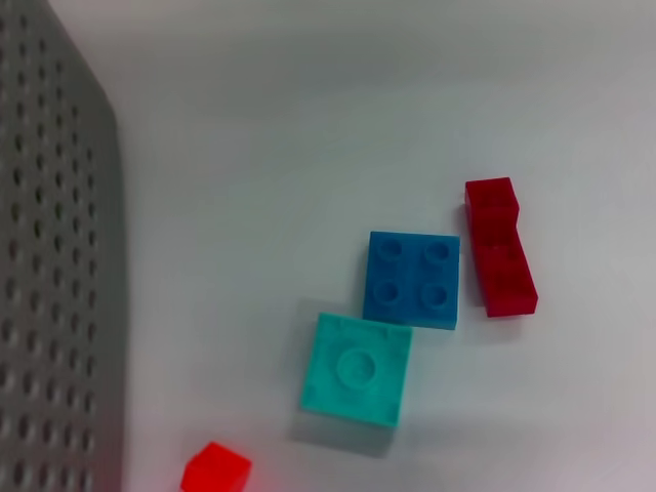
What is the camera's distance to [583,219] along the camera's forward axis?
224 mm

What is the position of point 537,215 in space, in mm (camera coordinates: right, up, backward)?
(78, 13, -226)

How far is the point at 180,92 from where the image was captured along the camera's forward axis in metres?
0.27

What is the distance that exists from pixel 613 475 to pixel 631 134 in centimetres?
12.2

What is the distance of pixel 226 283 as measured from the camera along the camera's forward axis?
0.755 feet

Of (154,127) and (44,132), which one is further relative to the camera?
(154,127)

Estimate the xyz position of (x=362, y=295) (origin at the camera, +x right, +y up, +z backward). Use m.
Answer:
(0.015, -0.016, -0.222)

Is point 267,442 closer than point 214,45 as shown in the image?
Yes

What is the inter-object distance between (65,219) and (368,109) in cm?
12.6

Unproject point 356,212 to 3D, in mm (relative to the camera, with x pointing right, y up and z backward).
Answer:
(13, 14, -235)

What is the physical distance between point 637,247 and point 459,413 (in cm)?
8.5

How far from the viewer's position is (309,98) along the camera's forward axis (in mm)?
256

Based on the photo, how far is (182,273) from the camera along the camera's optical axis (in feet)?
0.77

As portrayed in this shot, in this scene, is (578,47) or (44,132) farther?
(578,47)

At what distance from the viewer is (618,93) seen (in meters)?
0.24

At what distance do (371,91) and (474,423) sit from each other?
0.13 meters

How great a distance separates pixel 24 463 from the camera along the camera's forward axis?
0.14 meters

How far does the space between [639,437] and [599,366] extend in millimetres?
24

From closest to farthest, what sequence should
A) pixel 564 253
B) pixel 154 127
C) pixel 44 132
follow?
pixel 44 132 → pixel 564 253 → pixel 154 127

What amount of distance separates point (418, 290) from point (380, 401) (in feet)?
0.13

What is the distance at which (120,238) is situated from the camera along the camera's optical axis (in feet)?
0.74

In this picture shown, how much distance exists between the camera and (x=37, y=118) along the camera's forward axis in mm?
177

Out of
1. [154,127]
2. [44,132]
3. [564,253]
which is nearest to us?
[44,132]
